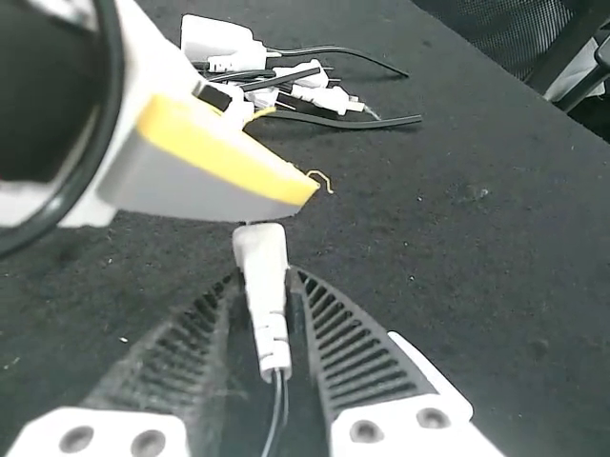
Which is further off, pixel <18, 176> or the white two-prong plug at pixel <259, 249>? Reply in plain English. The white two-prong plug at pixel <259, 249> lies farther out.
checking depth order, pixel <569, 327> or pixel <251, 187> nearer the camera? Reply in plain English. Looks like pixel <251, 187>.
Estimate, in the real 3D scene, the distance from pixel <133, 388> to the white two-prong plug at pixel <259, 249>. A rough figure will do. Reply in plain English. Around 5 cm, point to point.
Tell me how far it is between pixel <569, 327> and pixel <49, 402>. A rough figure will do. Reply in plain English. Roughly 27 cm.
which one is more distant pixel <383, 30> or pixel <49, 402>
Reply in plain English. pixel <383, 30>
